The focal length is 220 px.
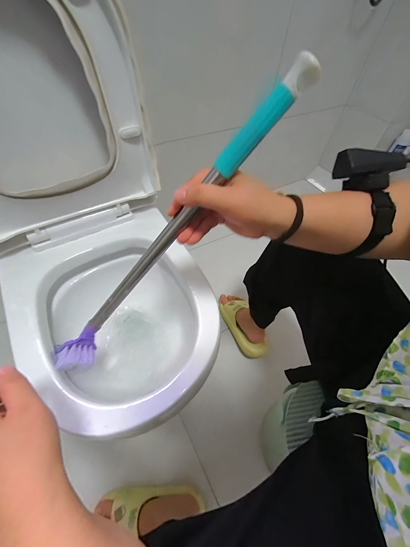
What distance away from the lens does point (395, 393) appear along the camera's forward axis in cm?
19.1

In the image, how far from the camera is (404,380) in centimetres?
19.5

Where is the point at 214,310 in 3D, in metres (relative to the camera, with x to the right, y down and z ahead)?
(0.017, 0.068, 0.416)

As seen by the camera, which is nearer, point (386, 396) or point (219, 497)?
point (386, 396)

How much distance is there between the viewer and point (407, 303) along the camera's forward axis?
1.340ft

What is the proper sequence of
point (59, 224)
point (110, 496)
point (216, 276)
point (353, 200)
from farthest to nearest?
point (216, 276) → point (110, 496) → point (59, 224) → point (353, 200)

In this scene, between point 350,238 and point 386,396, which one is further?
point 350,238

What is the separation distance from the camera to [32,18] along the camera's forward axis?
0.31 meters

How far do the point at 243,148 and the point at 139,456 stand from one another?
0.72 m

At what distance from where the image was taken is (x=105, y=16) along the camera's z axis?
33.7 centimetres

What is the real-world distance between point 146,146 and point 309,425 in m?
0.65

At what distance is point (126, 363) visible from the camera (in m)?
0.53

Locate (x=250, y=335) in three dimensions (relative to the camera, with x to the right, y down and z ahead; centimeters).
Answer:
(14.8, 20.2, 73.0)

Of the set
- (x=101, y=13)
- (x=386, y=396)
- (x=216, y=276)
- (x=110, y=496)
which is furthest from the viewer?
(x=216, y=276)

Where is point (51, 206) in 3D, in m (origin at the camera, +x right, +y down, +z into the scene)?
(-0.356, -0.155, 0.519)

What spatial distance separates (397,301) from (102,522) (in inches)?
20.26

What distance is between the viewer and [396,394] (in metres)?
0.19

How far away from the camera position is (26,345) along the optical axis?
38.3 cm

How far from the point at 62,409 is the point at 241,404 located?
1.796 ft

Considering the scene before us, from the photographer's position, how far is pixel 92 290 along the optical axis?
0.54 meters

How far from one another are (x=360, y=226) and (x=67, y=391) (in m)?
0.45

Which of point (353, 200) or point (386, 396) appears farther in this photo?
point (353, 200)

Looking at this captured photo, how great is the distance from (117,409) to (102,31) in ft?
1.87
